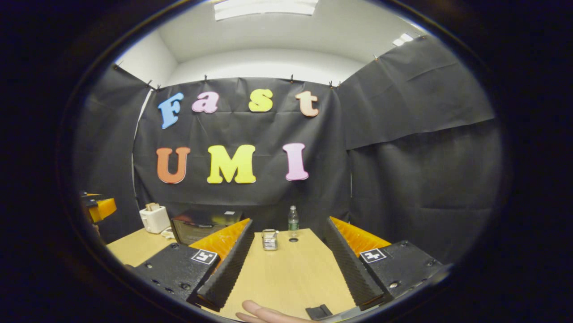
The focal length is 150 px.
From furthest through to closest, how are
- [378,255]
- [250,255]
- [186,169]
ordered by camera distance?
[186,169] > [250,255] > [378,255]

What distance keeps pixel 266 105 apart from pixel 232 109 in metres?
0.28

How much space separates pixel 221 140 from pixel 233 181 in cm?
36.6

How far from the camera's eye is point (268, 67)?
3.735 ft

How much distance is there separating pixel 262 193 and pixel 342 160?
713 millimetres

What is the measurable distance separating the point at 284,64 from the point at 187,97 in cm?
103.9

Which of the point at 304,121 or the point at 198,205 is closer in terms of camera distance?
the point at 198,205

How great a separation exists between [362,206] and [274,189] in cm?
69.8

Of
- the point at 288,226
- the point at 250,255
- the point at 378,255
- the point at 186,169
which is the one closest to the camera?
the point at 378,255

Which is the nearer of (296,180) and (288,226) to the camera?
(288,226)

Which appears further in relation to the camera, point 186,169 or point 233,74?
point 233,74

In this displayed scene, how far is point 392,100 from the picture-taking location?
0.63 metres

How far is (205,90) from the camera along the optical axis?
37.61 inches

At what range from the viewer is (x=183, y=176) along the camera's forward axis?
87.8 cm

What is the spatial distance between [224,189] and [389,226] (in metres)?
1.17

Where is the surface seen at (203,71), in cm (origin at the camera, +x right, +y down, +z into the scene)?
(-82.9, -106.1, 95.7)

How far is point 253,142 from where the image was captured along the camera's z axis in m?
1.06

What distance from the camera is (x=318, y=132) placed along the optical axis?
1.13 meters

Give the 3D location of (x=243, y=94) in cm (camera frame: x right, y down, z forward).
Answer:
(-37.0, -67.7, 104.8)

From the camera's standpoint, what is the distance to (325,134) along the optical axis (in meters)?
1.17

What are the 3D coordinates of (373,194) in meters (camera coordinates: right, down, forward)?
(0.611, 0.233, 0.872)

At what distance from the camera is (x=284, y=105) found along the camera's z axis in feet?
3.71

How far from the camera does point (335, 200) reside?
1101mm
